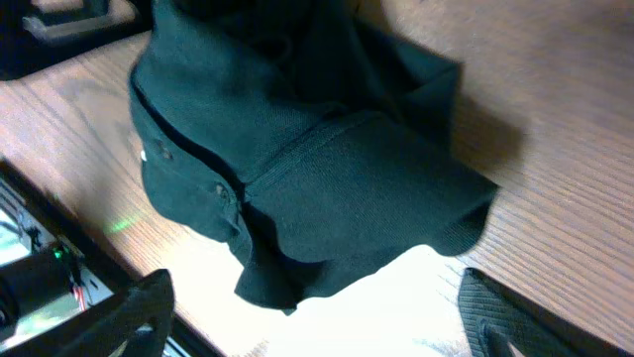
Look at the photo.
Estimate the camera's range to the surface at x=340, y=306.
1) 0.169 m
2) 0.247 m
2
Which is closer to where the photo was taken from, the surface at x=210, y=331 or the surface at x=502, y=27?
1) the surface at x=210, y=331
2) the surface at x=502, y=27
2
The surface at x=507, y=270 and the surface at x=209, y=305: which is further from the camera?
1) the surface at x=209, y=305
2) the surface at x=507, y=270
1
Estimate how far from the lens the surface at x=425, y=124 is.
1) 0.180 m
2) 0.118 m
1
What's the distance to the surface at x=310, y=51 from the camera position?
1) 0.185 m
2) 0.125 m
1
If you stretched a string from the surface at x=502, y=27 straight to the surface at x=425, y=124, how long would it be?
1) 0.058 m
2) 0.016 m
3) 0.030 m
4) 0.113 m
1
